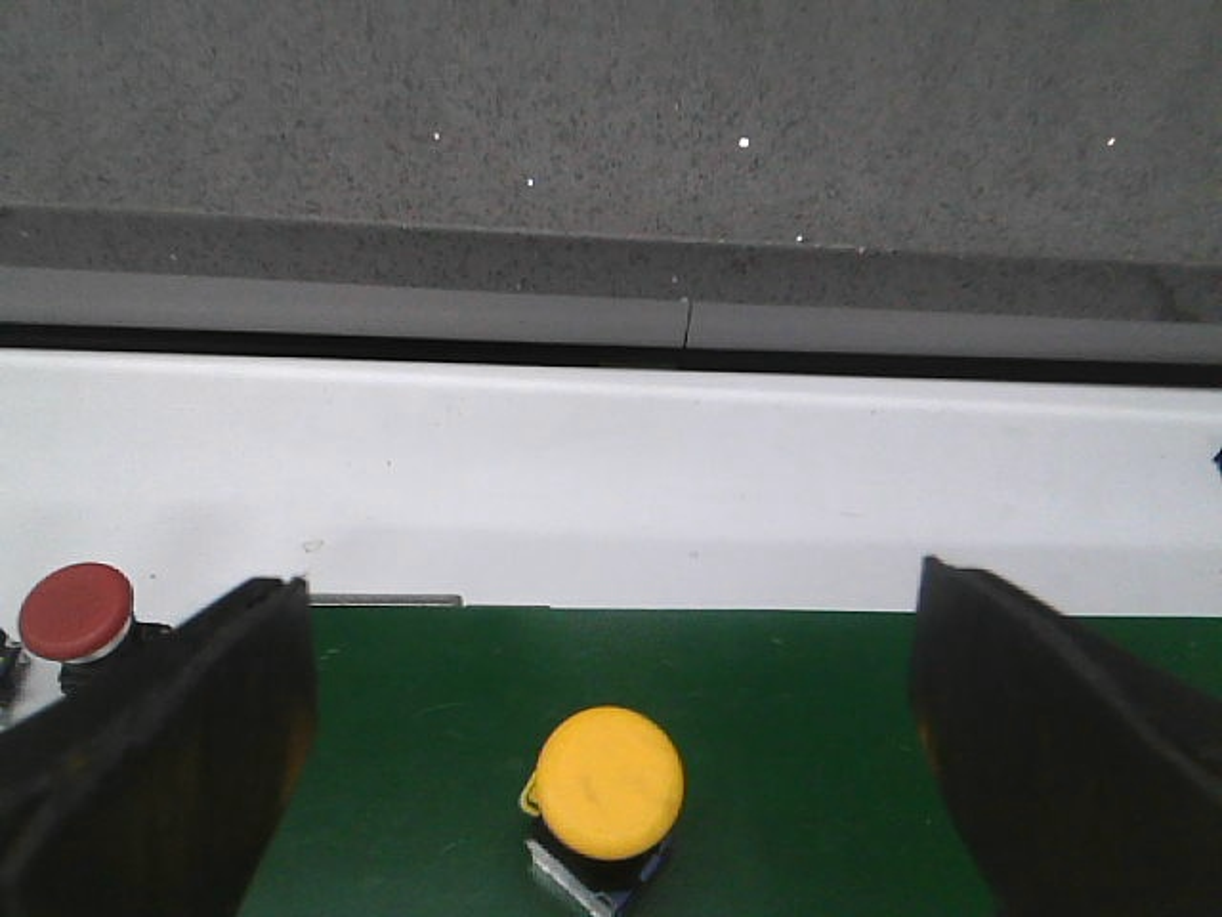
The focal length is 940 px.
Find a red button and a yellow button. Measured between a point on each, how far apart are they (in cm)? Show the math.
Red button: pixel (79, 612), depth ~ 33.6 cm
Yellow button: pixel (608, 774), depth ~ 25.5 cm
Offset in the image plane ~ 18.9 cm
Depth offset = 33.6 - 25.5 = 8.1 cm
Total distance = sqrt(offset in the image plane**2 + depth offset**2) = sqrt(18.9**2 + 8.1**2) = 20.6 cm
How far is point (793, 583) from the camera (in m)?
0.443
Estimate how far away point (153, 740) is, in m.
0.078
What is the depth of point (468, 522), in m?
0.454
